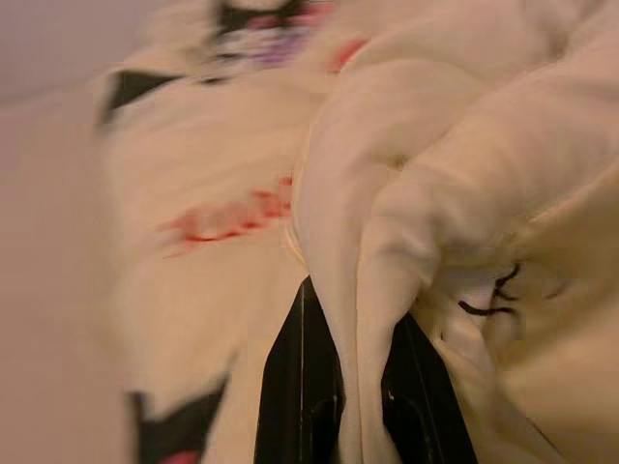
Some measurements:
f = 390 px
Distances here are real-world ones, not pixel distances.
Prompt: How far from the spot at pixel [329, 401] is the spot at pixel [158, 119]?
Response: Between the spot at pixel [158, 119] and the spot at pixel [329, 401], the distance is 373 millimeters.

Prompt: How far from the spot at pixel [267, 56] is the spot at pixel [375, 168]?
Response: Between the spot at pixel [375, 168] and the spot at pixel [267, 56], the distance is 569 millimeters.

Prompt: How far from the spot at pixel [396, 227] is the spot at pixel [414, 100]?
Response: Between the spot at pixel [414, 100] and the spot at pixel [396, 227], the distance is 58 millimeters.

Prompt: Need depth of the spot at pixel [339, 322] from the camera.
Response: The distance between the lens and the spot at pixel [339, 322] is 71 millimeters.

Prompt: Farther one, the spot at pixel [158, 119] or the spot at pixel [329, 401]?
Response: Of the spot at pixel [158, 119] and the spot at pixel [329, 401], the more remote from the camera is the spot at pixel [158, 119].

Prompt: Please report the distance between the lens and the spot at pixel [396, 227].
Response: In this image, the depth of the spot at pixel [396, 227] is roughly 74 millimeters.

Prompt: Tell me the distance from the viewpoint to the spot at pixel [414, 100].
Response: The picture puts the spot at pixel [414, 100] at a depth of 116 millimeters.

